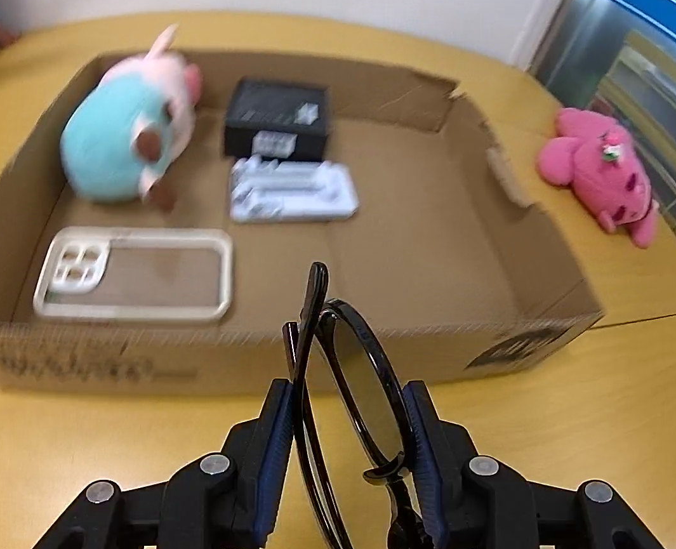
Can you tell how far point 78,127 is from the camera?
23cm.
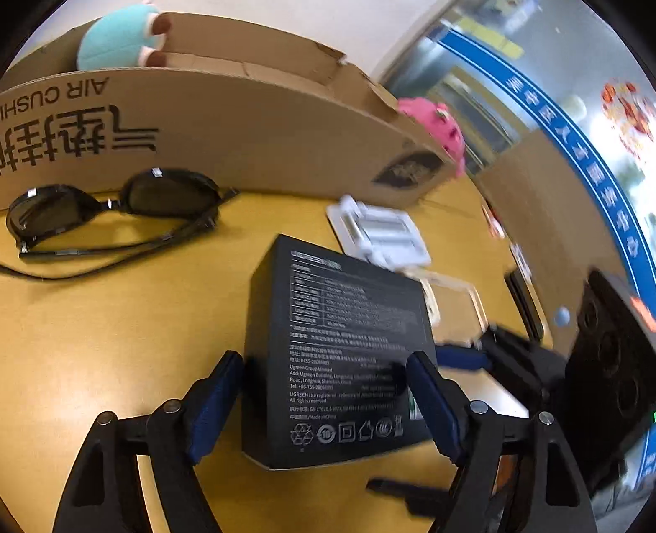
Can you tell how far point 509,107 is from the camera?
58cm.
